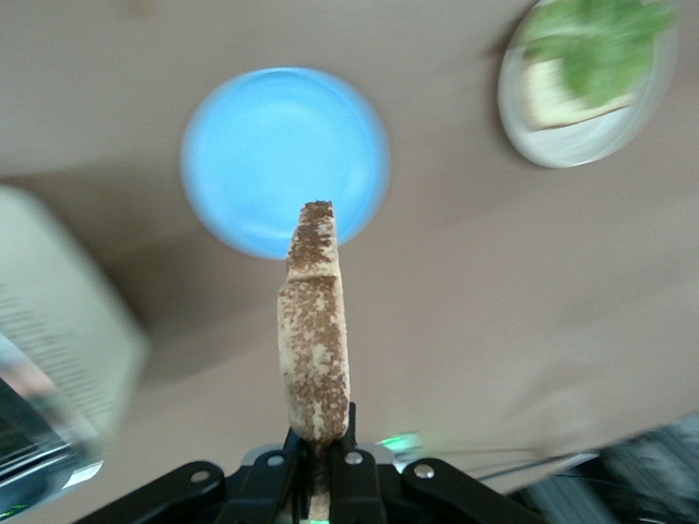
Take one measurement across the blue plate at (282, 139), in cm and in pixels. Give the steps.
True size ≈ 22.3 cm
Opposite edges: (185, 186), (385, 134)
Apparent size = √((385 - 185)² + (186 - 134)²) = 207 px
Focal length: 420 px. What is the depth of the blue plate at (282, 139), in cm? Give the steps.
Distance = focal length × true size / apparent size = 420 × 22.3 / 207 = 45.2 cm
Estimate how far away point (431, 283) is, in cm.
56.9
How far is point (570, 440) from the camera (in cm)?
77.4
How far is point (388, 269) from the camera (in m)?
0.545
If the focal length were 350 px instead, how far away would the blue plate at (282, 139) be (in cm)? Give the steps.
Distance = focal length × true size / apparent size = 350 × 22.3 / 207 = 37.7 cm
